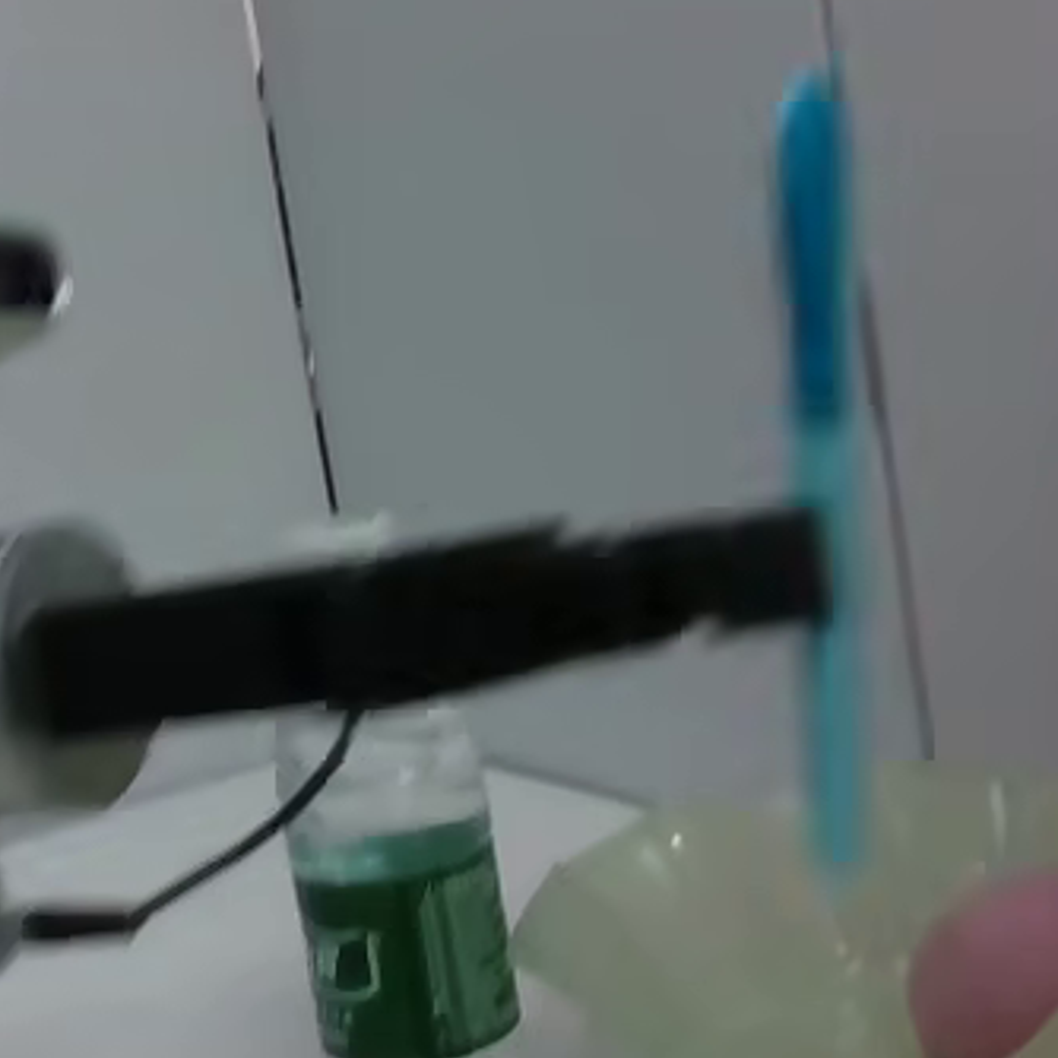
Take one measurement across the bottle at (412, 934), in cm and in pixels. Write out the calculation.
Real span ≈ 5.6 cm
Opposite edges: (308, 951), (505, 920)
Span in the image = sqrt((505 - 308)^2 + (951 - 920)^2) = 199 px
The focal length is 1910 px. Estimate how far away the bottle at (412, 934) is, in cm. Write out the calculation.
Distance from the camera = focal length * real span / span in the image = 1910 * 5.6 / 199 = 53.7 cm
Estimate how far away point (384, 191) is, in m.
0.91
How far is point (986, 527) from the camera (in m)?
0.63
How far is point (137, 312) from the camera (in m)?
0.97
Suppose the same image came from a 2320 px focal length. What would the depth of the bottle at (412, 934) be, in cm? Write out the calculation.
Distance from the camera = focal length * real span / span in the image = 2320 * 5.6 / 199 = 65.3 cm
